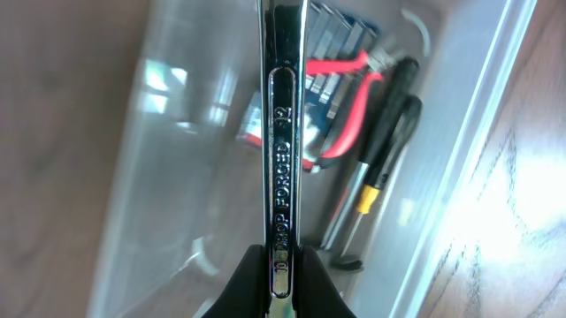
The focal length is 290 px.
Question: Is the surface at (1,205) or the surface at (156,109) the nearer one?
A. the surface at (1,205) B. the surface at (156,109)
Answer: B

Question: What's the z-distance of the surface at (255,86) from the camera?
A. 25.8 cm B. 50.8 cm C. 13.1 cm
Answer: A

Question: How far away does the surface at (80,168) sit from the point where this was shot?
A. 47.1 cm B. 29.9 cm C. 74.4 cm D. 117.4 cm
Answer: B

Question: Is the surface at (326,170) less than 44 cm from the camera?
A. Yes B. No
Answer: A

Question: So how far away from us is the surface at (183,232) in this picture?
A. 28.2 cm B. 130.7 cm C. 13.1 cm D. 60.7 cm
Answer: A

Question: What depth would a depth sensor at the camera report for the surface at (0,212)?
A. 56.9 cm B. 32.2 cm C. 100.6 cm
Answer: B

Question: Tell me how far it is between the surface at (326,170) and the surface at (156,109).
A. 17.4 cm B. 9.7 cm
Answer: A

